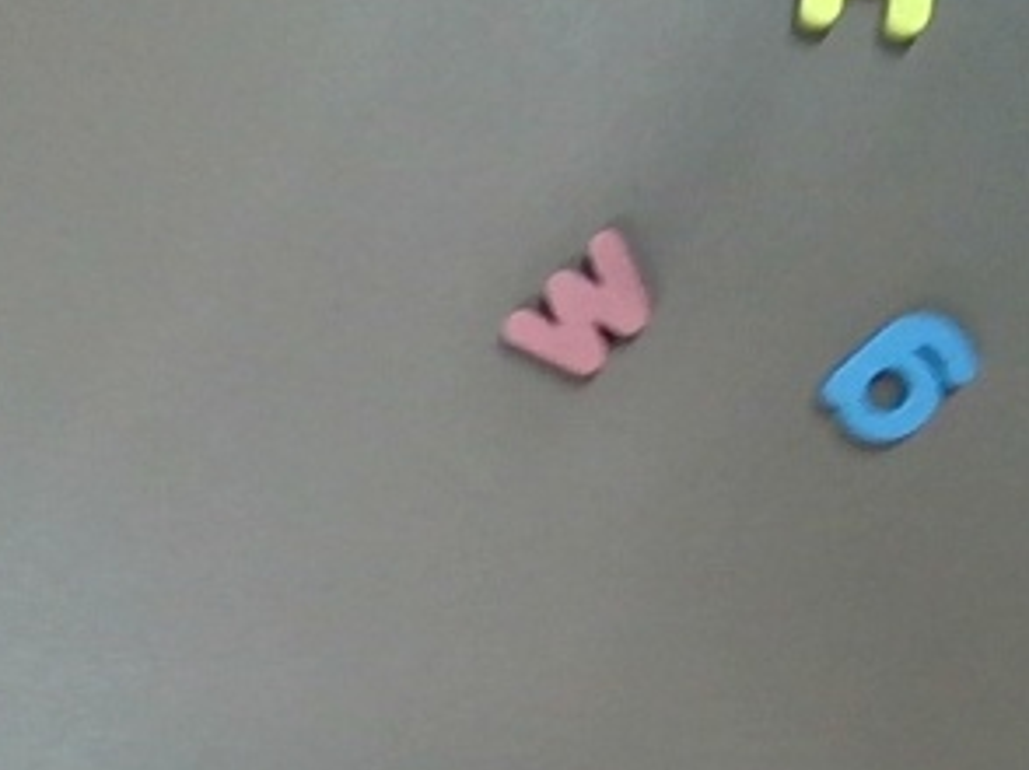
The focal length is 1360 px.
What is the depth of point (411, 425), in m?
0.341
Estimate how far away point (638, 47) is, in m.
0.328
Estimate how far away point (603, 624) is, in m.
0.343
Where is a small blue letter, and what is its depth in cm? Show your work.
Location: (915, 351)
Edge pixels: (845, 426), (957, 326)
Span in pixels = √((957 - 845)² + (426 - 326)²) = 150 px
Physical span ≈ 3.5 cm
Depth = focal length · physical span / span in pixels = 1360 · 3.5 / 150 = 31.7 cm
